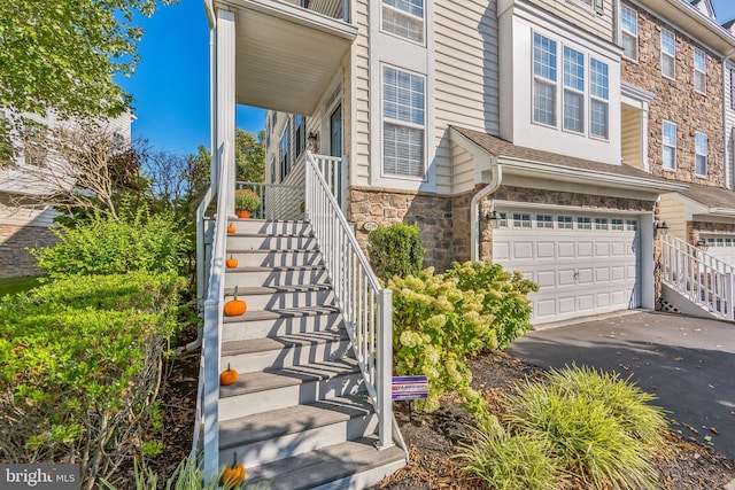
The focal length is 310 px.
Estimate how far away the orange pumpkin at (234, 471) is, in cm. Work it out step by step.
Edges: (237, 456), (220, 485)
Physical span ≈ 20.6 cm
Span in pixels = √((237 - 220)² + (485 - 456)²) = 34 px
Depth = focal length · physical span / span in pixels = 310 · 20.6 / 34 = 187.8 cm
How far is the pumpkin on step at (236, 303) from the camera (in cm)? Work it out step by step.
Edges: (236, 285), (236, 316)
Physical span ≈ 29.4 cm
Span in pixels = 316 - 285 = 31 px
Depth = focal length · physical span / span in pixels = 310 · 29.4 / 31 = 294.0 cm
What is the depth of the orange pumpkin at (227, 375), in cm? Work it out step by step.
Edges: (228, 363), (228, 386)
Physical span ≈ 17.4 cm
Span in pixels = 386 - 363 = 23 px
Depth = focal length · physical span / span in pixels = 310 · 17.4 / 23 = 234.5 cm
